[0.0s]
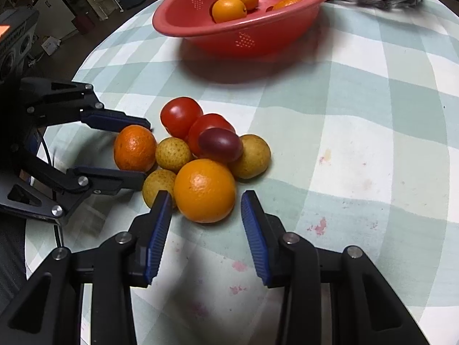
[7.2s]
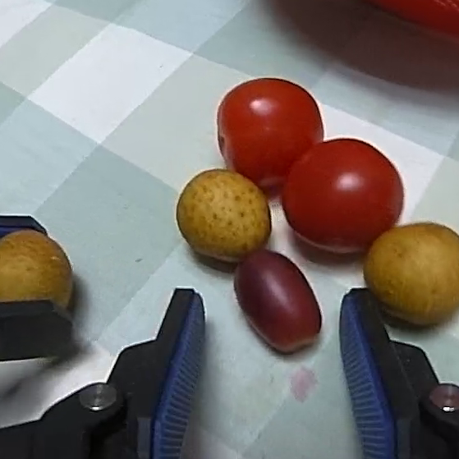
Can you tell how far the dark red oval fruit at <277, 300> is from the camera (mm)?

119

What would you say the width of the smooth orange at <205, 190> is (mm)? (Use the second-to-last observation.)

35

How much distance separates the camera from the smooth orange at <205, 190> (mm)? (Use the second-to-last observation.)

112

